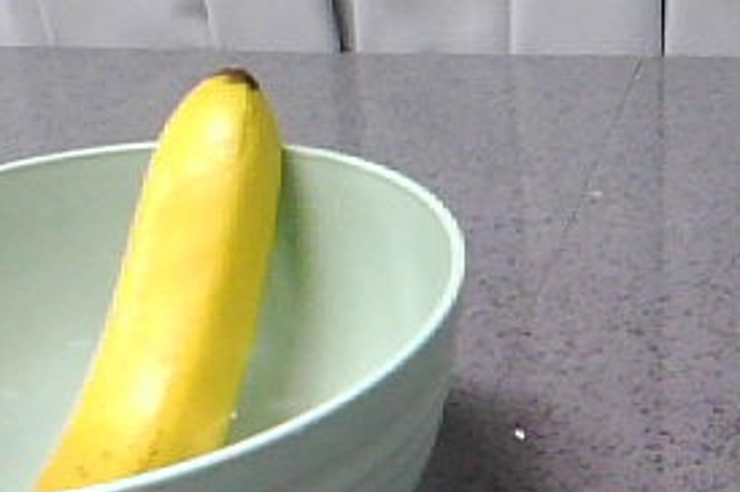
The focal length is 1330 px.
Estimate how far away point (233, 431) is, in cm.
43.2
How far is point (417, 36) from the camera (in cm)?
80.8
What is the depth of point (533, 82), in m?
0.753
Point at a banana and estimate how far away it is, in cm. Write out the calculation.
Pixel: (160, 390)
Endpoints: (121, 274), (258, 322)
Span in pixels = sqrt((258 - 121)^2 + (322 - 274)^2) = 145 px
Actual span: about 4.2 cm
Distance from the camera = focal length * actual span / span in pixels = 1330 * 4.2 / 145 = 38.5 cm
